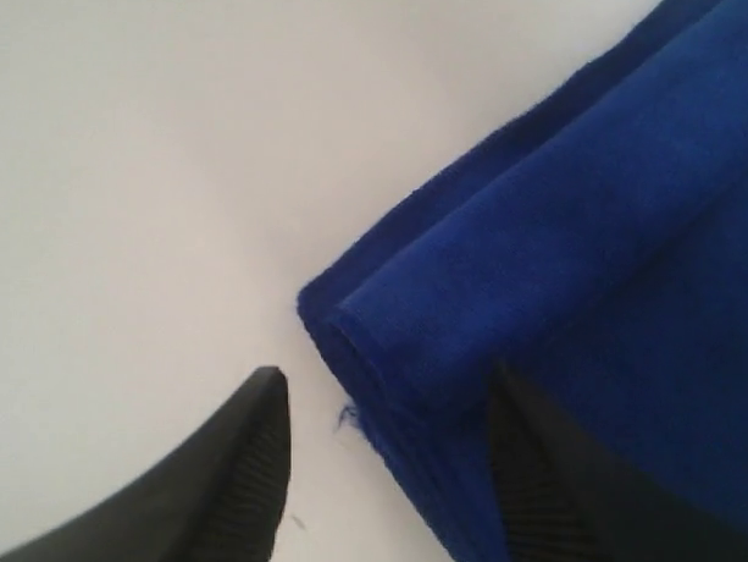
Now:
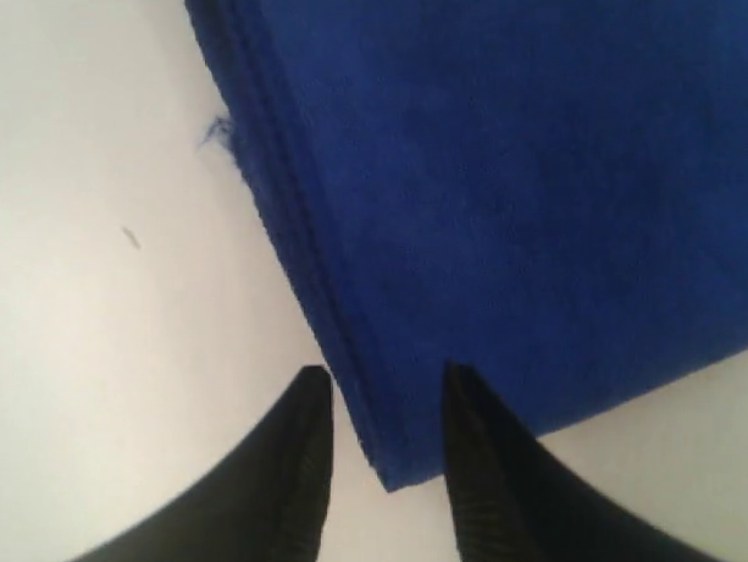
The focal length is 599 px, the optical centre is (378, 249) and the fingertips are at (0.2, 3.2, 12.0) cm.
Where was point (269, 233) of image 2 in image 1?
[404, 490]
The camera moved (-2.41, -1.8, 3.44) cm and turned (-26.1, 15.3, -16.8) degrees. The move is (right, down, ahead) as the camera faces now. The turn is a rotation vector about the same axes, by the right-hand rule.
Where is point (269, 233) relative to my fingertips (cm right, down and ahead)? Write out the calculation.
Match in image 1: (404, 490)
Lens distortion: small
Corrected for the turn = (404, 490) rotated by (26.1, -15.3, 16.8) degrees = (216, 184)
Disparity in x = 216 - 269 = -53 px
Pixels from centre = 216 - 378 = -162 px
Depth = (focal length * move right - pixels from centre * move ahead) / disparity = (599 * (-2.41) - (-162) * 3.44) / (-53) = (-1443.59 - (-557.28)) / (-53) = -886.31 / (-53) = 16.7 cm
Right of the camera = (x - centre x) * depth / focal length = (269 - 378) * 16.7 / 599 = -3.0 cm
Down from the camera = (y - centre y) * depth / focal length = (233 - 249) * 16.7 / 599 = -0.4 cm
Offset = (right, down, depth) - fingertips = (-3.0, -0.4, 16.7) - (0.2, 3.2, 12.0) = (-3.2, -3.6, 4.7) cm
Would closing now pinch that exact spot? no
